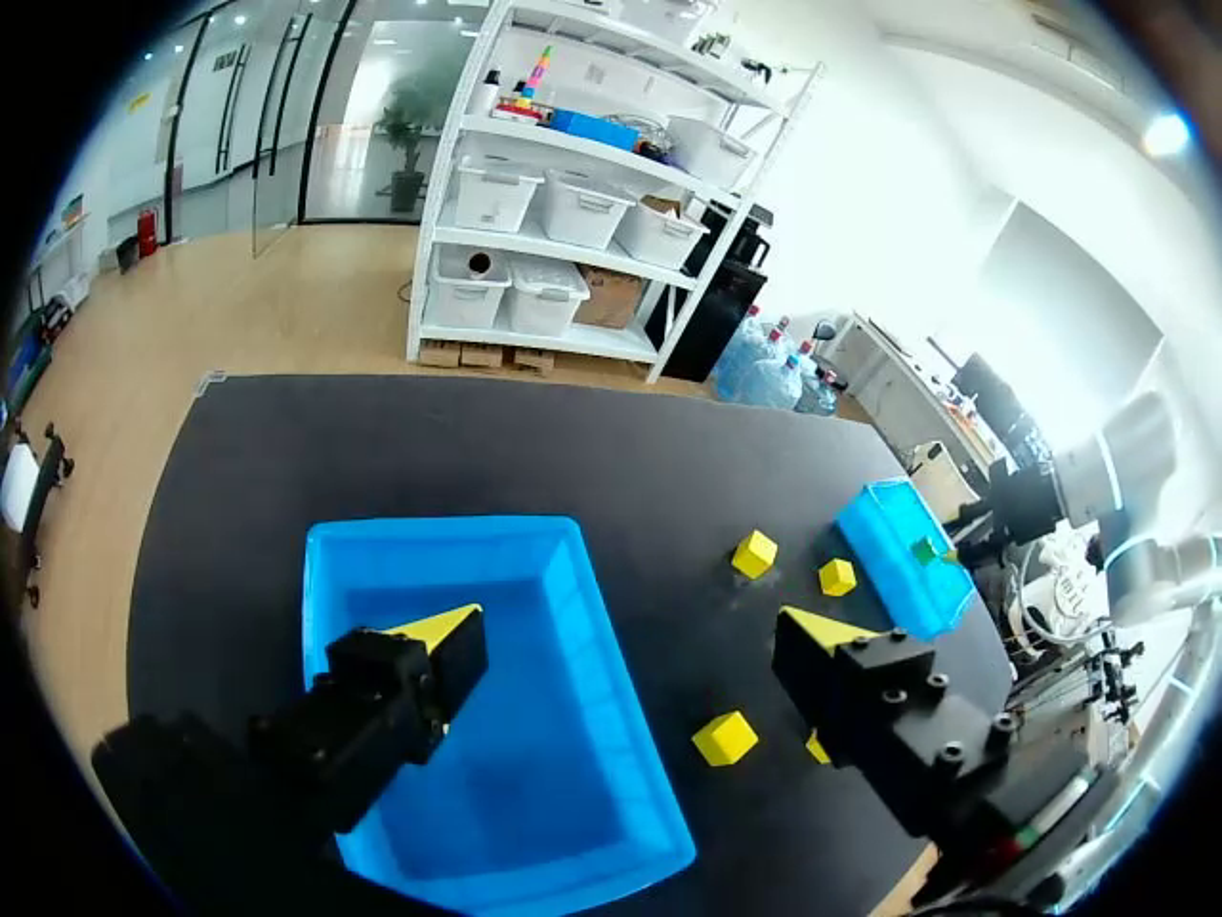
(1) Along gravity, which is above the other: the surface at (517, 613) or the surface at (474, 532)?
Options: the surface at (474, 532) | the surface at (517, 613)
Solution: the surface at (474, 532)
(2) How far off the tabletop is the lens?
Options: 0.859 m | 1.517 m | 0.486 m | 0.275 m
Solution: 0.275 m
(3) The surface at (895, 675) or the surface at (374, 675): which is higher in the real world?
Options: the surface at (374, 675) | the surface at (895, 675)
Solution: the surface at (895, 675)
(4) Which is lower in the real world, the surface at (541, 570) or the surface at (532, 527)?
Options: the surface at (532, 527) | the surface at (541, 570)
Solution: the surface at (541, 570)
